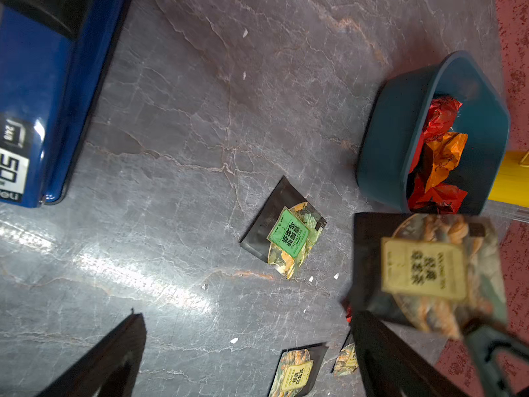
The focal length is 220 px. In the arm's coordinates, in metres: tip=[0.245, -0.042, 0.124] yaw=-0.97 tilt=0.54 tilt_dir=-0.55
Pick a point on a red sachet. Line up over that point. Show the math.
Red sachet: at (444, 196)
Going straight down, the gripper lands at: (185, 228)
Offset right in the image: about 0.360 m
Offset up in the image: about -0.009 m (as if seen from straight overhead; perspective puts the point's pixel above the landing spot)
Image right, in the arm's axes = (cos(yaw), sin(yaw)) = (cos(-0.97), sin(-0.97)) = (0.565, -0.825)
Image up, in the arm's axes = (-sin(yaw), cos(yaw)) = (0.825, 0.565)
Move = offset right * image right + offset up * image up = 0.360 * (0.565, -0.825) + (-0.009) * (0.825, 0.565) = (0.196, -0.302) m
New position = tip + move = (0.245, -0.042) + (0.196, -0.302) = (0.441, -0.344) m
Distance to move = sqrt(0.196^2 + (-0.302)^2) = 0.360 m
Lined up to begin with (within 0.02 m)? 0.360 >= 0.02, so no
